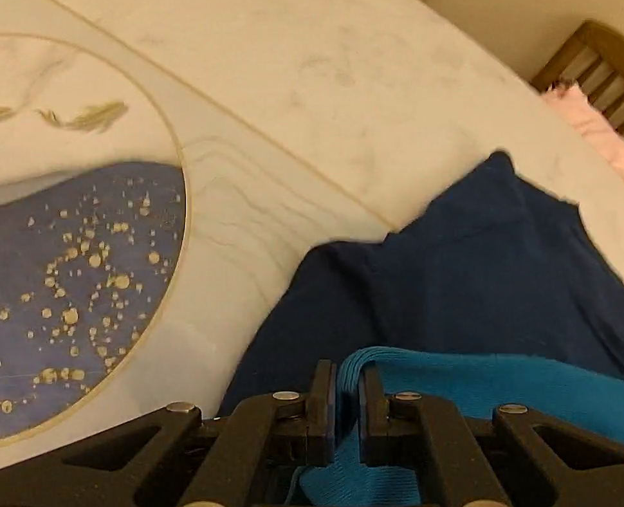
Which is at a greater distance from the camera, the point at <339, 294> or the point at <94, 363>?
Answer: the point at <339, 294>
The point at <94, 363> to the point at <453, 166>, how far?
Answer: ~28 cm
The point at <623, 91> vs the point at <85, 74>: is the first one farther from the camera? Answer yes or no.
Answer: yes
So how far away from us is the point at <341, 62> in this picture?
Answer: ~35 cm
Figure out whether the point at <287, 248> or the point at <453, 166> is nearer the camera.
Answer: the point at <287, 248>
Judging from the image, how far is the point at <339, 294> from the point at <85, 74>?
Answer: ~20 cm
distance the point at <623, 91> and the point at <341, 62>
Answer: ~93 cm
